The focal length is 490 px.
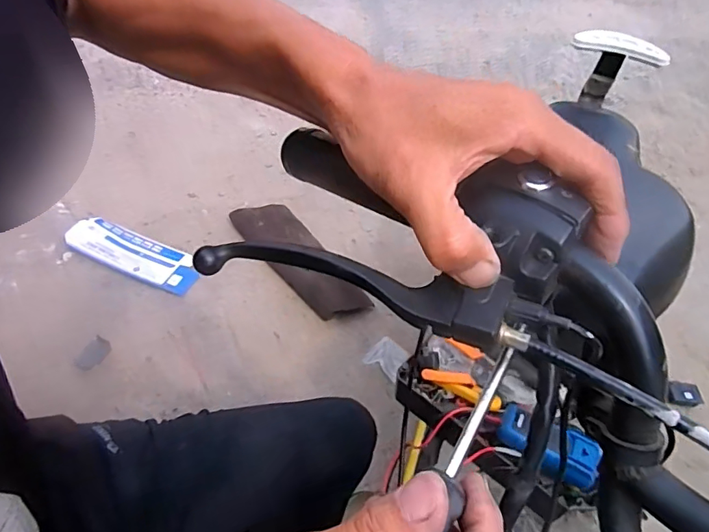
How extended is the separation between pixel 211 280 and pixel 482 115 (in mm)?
1281

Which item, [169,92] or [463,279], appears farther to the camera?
[169,92]

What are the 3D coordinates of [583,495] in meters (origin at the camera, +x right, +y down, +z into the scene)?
(0.330, 0.331, 0.710)

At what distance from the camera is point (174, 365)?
1.249m

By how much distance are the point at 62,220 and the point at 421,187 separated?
1578 mm

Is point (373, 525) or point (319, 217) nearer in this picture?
point (373, 525)

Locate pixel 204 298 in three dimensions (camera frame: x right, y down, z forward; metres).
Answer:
(-0.419, 0.090, 1.379)

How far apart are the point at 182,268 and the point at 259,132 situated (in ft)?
2.521

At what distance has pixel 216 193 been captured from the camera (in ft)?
5.472

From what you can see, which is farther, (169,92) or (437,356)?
(169,92)

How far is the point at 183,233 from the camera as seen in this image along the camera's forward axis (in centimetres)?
153.1

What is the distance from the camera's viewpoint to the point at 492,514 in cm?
19.1

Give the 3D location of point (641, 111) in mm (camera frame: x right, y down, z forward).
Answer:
(1316, -708, 2263)

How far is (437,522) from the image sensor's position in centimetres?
17.4

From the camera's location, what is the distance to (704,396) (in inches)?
51.74

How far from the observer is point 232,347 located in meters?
1.315

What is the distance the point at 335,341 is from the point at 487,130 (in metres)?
1.171

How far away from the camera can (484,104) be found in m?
0.219

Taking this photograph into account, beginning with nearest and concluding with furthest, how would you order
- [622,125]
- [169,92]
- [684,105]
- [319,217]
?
[622,125] < [319,217] < [169,92] < [684,105]

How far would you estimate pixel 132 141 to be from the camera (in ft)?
5.964

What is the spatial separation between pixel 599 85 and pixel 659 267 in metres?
0.565

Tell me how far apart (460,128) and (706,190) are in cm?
220.2

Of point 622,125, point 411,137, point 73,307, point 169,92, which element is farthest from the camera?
point 169,92
